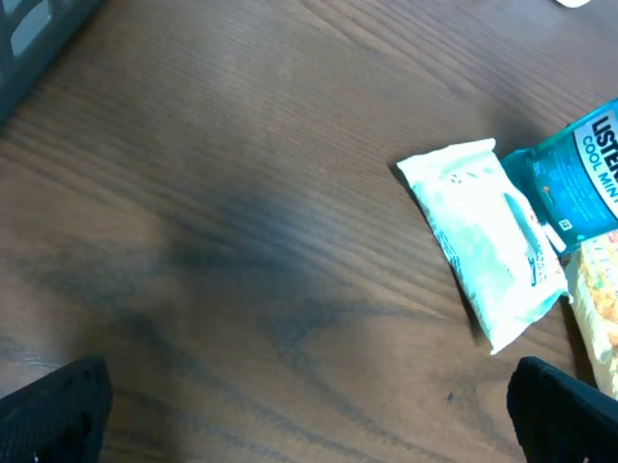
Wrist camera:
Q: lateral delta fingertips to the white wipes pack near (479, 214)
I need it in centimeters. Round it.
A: right by 10 centimeters
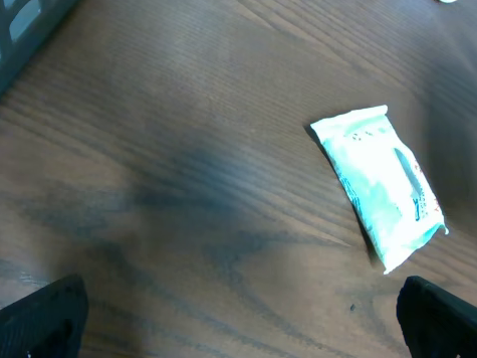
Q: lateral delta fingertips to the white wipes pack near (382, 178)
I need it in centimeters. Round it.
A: right by 11 centimeters
